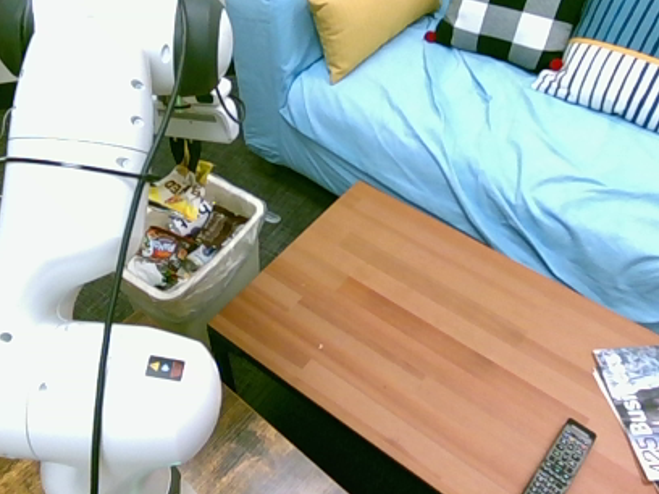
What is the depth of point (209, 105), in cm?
109.1
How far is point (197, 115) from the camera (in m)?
1.128
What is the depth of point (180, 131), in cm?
115.4
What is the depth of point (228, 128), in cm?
112.0
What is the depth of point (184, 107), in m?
1.115
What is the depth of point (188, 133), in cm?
115.1
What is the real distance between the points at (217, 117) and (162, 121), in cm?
11.0
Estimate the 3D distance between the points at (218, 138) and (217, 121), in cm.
3.2
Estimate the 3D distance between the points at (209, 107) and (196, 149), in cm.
10.9
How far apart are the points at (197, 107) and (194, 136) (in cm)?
6.7
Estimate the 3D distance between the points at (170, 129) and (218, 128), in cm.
9.6
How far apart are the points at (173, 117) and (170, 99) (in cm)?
5.6
